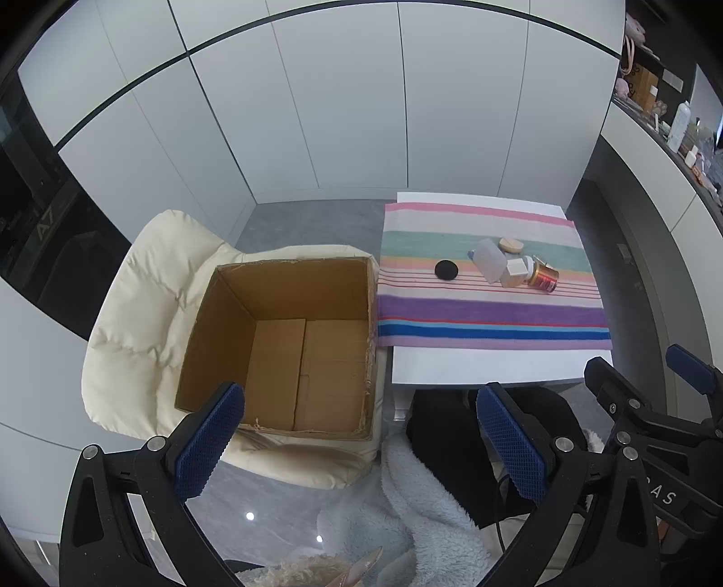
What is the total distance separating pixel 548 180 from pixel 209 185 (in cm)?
162.1

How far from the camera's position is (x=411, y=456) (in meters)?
0.382

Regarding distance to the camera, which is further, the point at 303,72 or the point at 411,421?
the point at 303,72

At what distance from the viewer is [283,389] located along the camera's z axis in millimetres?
551

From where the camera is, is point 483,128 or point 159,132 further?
point 483,128

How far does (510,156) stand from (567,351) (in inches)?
37.04

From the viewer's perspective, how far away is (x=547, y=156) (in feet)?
2.969

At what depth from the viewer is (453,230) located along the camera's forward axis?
659 mm

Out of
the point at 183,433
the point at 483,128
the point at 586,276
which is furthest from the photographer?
the point at 483,128

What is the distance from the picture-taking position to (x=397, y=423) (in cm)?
88.1

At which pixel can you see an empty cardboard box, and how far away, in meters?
(289, 343), 0.599 meters

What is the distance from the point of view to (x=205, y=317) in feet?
1.428

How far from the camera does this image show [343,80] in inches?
32.17

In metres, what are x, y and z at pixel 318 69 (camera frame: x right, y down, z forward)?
(-0.158, -0.914, 0.775)

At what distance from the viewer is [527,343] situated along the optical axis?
1.641 ft

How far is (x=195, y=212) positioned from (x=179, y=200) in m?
0.115

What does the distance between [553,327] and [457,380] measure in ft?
0.855

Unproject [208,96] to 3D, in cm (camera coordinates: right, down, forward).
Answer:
(-69.7, -96.3, 86.4)
